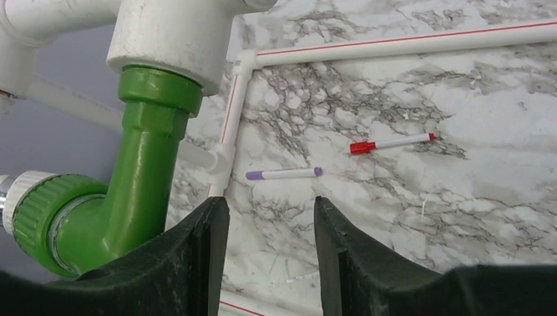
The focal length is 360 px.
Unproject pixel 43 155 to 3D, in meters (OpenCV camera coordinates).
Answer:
(-0.424, -0.005, 0.654)

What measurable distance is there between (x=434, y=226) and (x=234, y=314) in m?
0.300

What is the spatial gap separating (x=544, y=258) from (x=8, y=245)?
2.734ft

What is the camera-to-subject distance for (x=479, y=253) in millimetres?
384

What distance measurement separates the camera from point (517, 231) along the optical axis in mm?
372

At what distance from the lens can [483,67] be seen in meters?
0.432

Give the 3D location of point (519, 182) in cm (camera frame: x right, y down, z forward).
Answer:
(25.9, 2.6, 38.3)

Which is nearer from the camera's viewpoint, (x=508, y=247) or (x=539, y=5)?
(x=508, y=247)

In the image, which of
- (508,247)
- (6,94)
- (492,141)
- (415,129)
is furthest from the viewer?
(415,129)

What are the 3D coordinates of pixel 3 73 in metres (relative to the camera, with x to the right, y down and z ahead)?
(-0.233, -0.072, 0.306)

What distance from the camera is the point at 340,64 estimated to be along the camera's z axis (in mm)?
535

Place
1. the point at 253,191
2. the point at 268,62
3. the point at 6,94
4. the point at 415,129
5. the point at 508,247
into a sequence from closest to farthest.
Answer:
the point at 6,94 → the point at 508,247 → the point at 415,129 → the point at 253,191 → the point at 268,62

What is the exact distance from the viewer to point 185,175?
634 mm

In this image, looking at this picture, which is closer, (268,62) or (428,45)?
(428,45)

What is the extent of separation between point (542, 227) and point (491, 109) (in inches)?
5.49

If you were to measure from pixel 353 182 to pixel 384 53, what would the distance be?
7.26 inches

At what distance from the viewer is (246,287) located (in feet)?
1.693

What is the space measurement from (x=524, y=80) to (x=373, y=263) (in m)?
0.432

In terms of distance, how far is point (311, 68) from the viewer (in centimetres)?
55.9

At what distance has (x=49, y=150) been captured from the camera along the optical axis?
2.161 feet

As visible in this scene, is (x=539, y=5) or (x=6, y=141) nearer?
(x=539, y=5)

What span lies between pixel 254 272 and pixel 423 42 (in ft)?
1.285

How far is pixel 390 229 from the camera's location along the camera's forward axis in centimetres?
43.7
